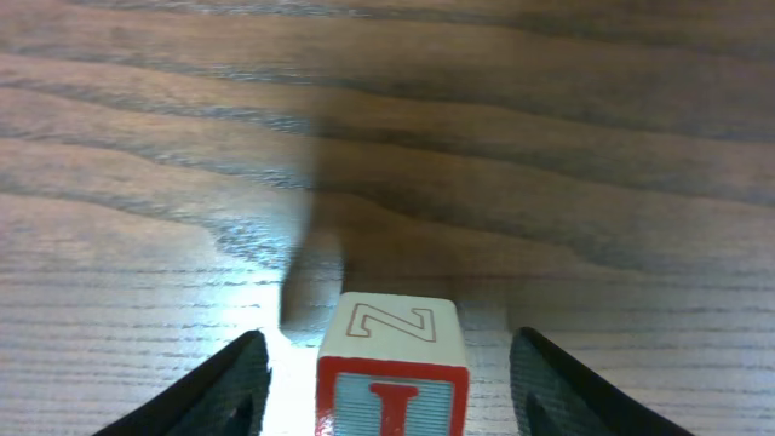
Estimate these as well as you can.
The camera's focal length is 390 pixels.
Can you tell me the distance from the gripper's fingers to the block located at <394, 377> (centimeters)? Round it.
2 centimeters

